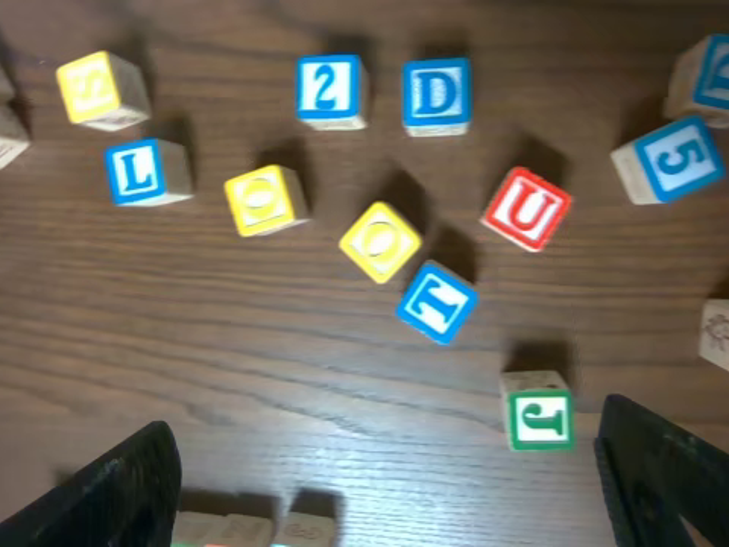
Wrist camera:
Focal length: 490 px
[request] Compare the depth of the point at (88,363) and the point at (383,76). Which is farther? Use a full sentence.
[reply] Looking at the point at (88,363) and the point at (383,76), the one further back is the point at (88,363).
[request] The point at (195,110) is how far from the point at (441,246)? Use a full sentence.
[reply] The 3D distance between the point at (441,246) and the point at (195,110) comes to 6.3 inches.
[request] Which sits further from the lens, the point at (441,246) or the point at (2,271)? Use a full sentence.
[reply] Of the point at (2,271) and the point at (441,246), the one sitting further away is the point at (2,271).
